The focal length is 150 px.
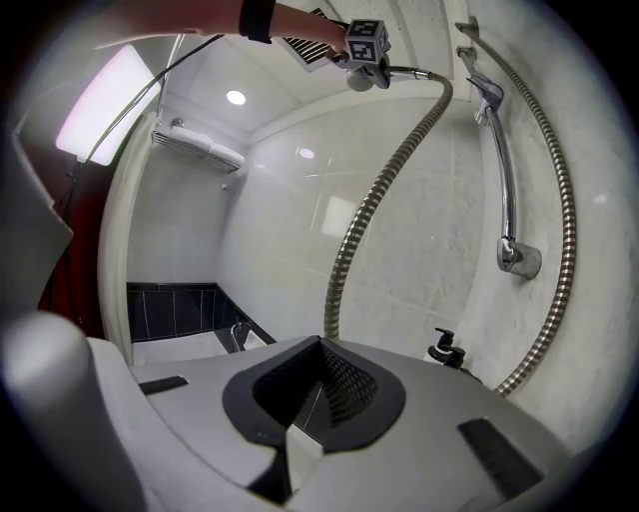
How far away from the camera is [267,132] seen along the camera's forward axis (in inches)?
34.16

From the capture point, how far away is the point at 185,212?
0.840m

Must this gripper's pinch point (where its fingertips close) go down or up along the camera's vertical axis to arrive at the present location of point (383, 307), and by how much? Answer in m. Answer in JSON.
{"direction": "down", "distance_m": 0.093}

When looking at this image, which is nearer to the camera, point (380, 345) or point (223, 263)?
point (380, 345)

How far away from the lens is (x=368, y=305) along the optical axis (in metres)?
0.460

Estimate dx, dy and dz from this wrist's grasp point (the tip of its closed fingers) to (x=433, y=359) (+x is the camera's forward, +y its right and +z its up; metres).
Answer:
(0.146, 0.258, -0.169)

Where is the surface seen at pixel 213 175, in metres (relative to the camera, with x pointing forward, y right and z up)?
(0.915, -0.822, 0.643)

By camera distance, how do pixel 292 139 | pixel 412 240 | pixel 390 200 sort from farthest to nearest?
1. pixel 292 139
2. pixel 390 200
3. pixel 412 240

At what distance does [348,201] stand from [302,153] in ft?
1.377

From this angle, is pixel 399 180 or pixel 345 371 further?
pixel 399 180

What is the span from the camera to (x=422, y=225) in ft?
1.270

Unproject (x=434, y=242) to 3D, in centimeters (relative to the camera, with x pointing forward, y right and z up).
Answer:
(36.7, 32.2, 5.0)

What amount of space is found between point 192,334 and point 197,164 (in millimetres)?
1398

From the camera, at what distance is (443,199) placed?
353 mm

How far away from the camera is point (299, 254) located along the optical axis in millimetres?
633

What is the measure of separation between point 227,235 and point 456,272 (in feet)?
4.411

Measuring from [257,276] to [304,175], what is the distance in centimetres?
57.7

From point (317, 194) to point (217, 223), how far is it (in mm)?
931

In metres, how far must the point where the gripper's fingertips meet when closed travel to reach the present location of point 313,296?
0.483

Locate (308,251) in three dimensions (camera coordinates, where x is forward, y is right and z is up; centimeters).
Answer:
(60.8, -5.3, 3.4)

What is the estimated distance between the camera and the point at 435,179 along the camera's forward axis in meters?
0.364

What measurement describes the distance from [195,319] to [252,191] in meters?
1.172

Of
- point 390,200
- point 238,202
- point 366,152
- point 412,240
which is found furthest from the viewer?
point 238,202

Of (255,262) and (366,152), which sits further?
(255,262)

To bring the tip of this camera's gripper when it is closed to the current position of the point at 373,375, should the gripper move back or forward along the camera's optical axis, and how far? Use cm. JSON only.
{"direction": "back", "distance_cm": 4.7}

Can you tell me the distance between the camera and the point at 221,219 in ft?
3.511

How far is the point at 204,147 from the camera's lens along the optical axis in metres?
0.646
